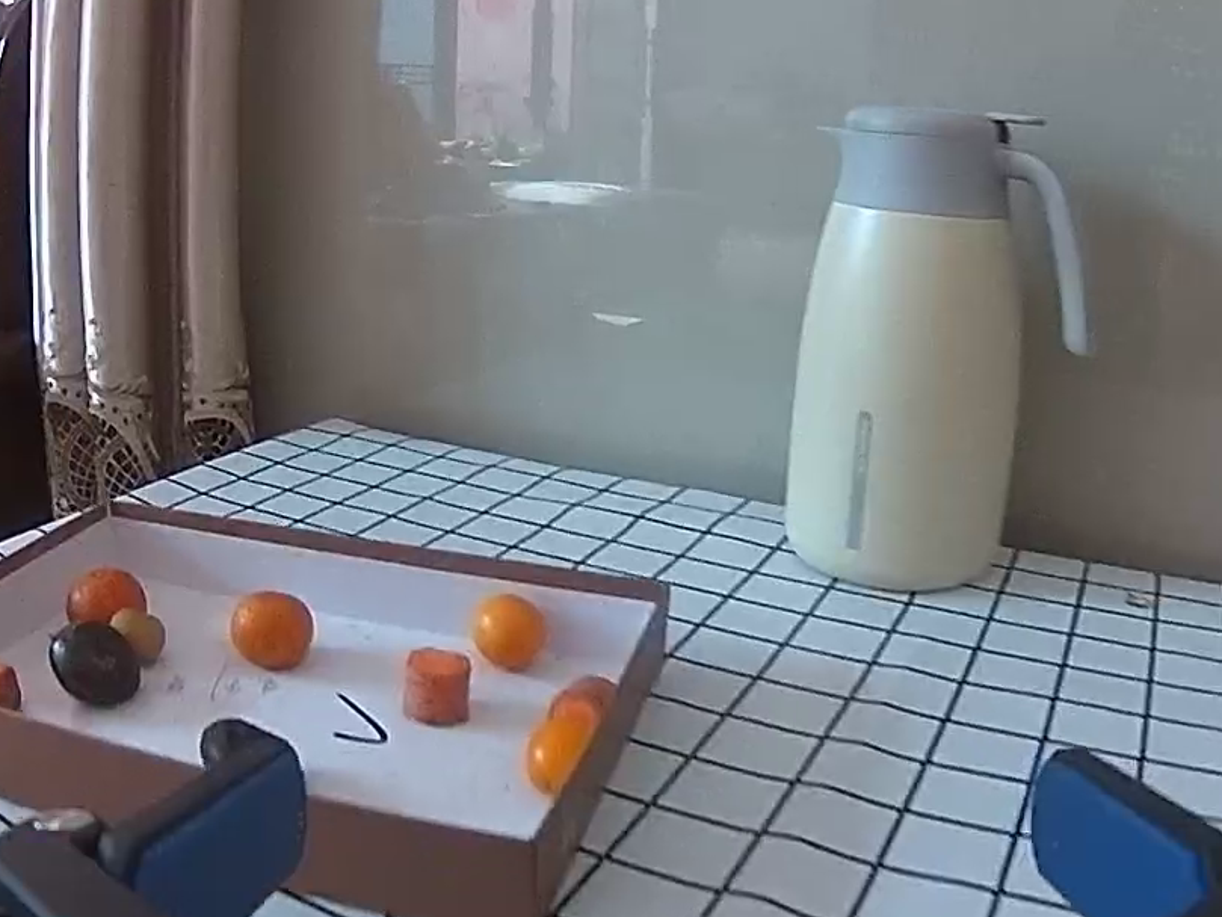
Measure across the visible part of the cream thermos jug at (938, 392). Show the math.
Real size ≈ 26.8 cm
Endpoints: (914, 590), (974, 113)
Size in pixels = √((974 − 914)² + (590 − 113)²) = 481 px
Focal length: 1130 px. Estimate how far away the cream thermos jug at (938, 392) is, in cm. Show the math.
Depth = focal length × real size / size in pixels = 1130 × 26.8 / 481 = 63.0 cm
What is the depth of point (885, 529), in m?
0.625
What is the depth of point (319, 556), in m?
0.563
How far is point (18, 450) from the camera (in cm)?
93.4
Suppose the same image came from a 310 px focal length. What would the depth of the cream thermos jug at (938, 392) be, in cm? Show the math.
Depth = focal length × real size / size in pixels = 310 × 26.8 / 481 = 17.3 cm
